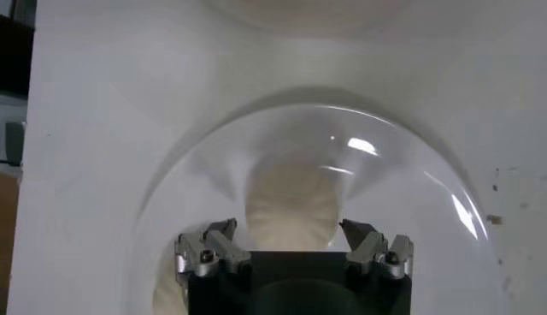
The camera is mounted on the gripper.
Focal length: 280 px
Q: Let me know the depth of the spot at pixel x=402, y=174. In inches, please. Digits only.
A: 9.9
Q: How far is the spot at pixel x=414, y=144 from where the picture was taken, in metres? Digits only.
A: 0.238
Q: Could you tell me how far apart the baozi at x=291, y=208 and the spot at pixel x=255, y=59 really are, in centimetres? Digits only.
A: 14.3
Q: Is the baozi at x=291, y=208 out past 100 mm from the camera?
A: yes
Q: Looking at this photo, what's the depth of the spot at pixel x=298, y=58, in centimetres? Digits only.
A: 26.8
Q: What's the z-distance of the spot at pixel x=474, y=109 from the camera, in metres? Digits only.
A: 0.269
